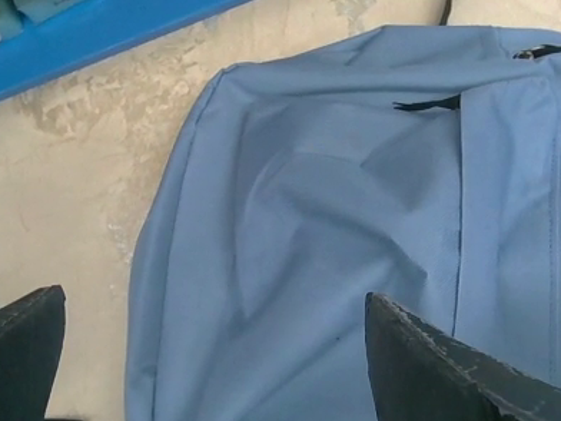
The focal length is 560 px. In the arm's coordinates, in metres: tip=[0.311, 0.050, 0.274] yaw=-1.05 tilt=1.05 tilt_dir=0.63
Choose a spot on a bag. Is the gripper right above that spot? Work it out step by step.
Bag: pixel (348, 295)
Spot straight below the gripper: (274, 315)
Gap right in the picture ≈ 0.038 m
Gap up in the picture ≈ 0.009 m
Picture right, in the arm's axes = (cos(yaw), sin(yaw)) = (cos(-1.05), sin(-1.05)) = (0.498, -0.867)
Picture up, in the arm's axes = (-sin(yaw), cos(yaw)) = (0.867, 0.498)
Move = gap right × picture right + gap up × picture up = 0.038 × (0.498, -0.867) + 0.009 × (0.867, 0.498) = (0.027, -0.028) m
Target = tip + move = (0.311, 0.050) + (0.027, -0.028) = (0.338, 0.022) m
Distance to move = √(0.027² + (-0.028)²) = 0.039 m
Lined up (within 0.02 m)? 0.039 ≥ 0.02, so no
